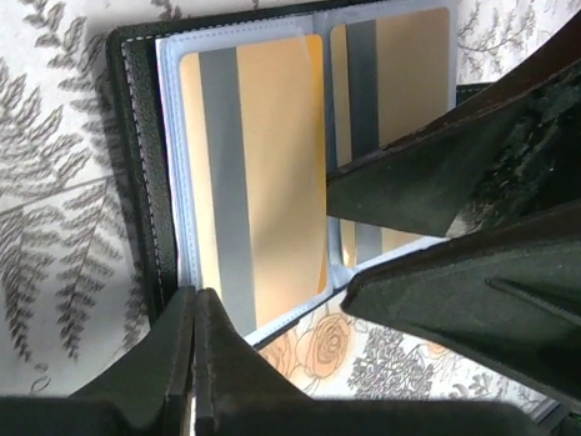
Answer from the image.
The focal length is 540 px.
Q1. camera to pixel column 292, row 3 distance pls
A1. 17.2 cm

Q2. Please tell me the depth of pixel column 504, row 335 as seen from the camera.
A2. 15.7 cm

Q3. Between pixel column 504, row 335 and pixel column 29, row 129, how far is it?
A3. 13.4 cm

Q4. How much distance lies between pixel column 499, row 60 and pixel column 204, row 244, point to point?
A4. 22.9 cm

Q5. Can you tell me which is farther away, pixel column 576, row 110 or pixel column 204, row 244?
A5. pixel column 576, row 110

